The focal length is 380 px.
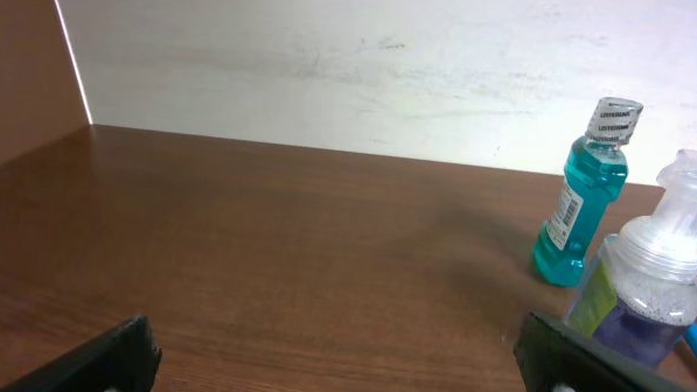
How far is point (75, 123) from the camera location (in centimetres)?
64.9

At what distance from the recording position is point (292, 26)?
0.553m

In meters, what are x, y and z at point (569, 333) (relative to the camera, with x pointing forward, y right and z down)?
(0.078, 0.046, 0.028)

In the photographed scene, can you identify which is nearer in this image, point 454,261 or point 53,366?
point 53,366

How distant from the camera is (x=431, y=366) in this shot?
28.6 cm

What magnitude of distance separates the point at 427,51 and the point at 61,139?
60.9 centimetres

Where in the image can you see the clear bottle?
[646,275]

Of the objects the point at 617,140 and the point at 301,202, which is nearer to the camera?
the point at 617,140

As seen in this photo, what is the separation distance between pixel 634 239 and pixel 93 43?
75.0 cm

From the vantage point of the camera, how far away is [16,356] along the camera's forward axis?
270 mm

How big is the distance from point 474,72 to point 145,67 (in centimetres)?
52.1

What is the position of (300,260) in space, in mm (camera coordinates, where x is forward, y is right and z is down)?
(385, -49, 66)

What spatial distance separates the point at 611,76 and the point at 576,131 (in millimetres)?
84

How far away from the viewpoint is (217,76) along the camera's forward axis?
1.986 feet

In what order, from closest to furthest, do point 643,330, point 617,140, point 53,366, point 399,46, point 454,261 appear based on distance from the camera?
point 53,366
point 643,330
point 617,140
point 454,261
point 399,46

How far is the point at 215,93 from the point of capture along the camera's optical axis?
621 mm

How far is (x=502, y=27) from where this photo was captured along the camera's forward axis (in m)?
0.517

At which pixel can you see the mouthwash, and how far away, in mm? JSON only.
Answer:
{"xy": [584, 193], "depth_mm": 330}

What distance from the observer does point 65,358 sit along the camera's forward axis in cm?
6.9
